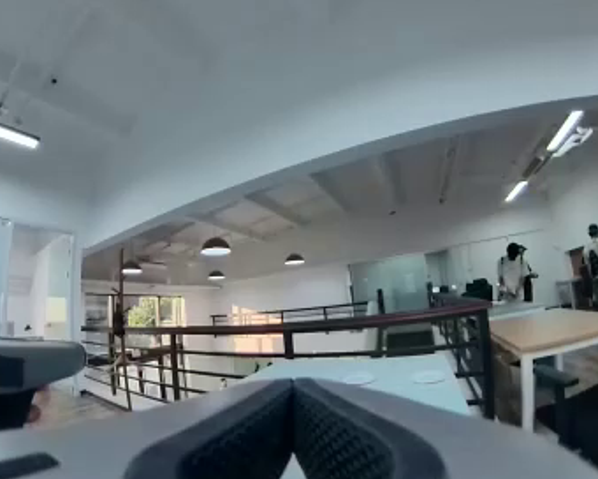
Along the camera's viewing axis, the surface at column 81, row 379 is 2.8 m out.
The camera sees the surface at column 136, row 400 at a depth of 2.4 m.
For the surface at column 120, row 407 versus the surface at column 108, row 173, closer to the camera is the surface at column 120, row 407.
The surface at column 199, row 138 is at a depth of 2.6 m.
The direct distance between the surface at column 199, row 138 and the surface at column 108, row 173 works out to 2.1 m.
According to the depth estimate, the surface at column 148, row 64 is 2.5 m from the camera.
